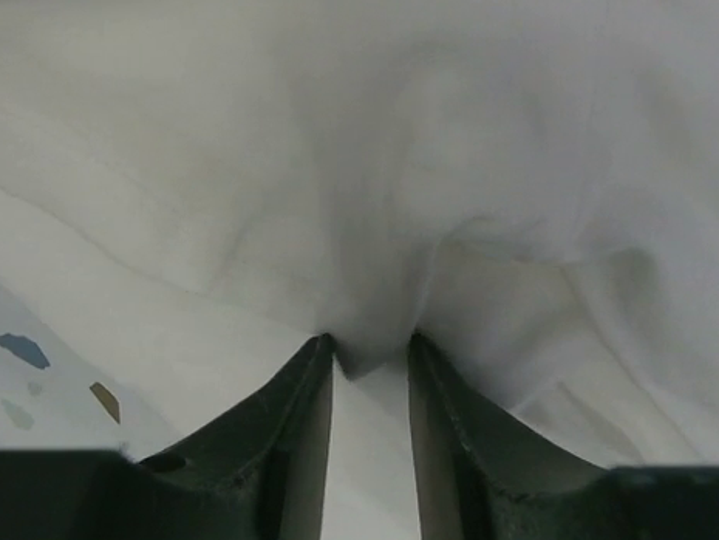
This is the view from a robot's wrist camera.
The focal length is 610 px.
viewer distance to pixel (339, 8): 0.106m
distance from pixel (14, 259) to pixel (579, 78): 0.148m
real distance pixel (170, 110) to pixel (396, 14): 0.055m
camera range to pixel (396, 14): 0.103m
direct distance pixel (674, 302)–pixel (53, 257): 0.149m
